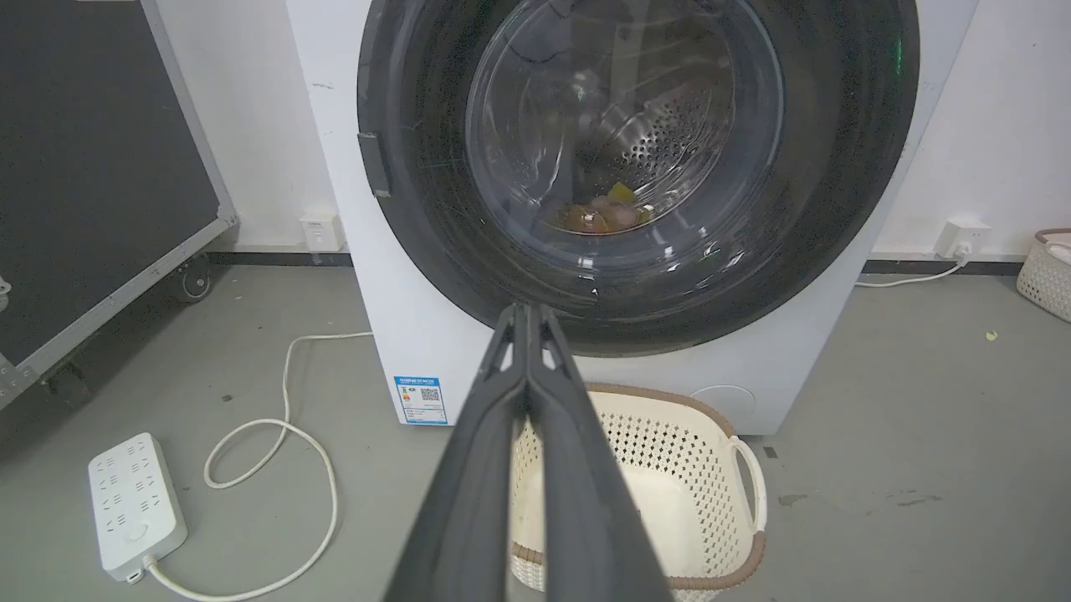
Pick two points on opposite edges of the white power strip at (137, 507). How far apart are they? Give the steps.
Physical size ≈ 11.5 cm
Endpoints: (95, 521), (175, 496)
Size in pixels = √((175 − 95)² + (521 − 496)²) = 84 px
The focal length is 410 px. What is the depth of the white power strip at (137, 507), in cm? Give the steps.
Distance = focal length × physical size / size in pixels = 410 × 11.5 / 84 = 56.1 cm
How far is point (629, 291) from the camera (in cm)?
46.6
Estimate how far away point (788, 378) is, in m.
0.57
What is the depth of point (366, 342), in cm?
89.1
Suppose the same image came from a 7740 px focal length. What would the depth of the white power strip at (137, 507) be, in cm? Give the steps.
Distance = focal length × physical size / size in pixels = 7740 × 11.5 / 84 = 1059.6 cm
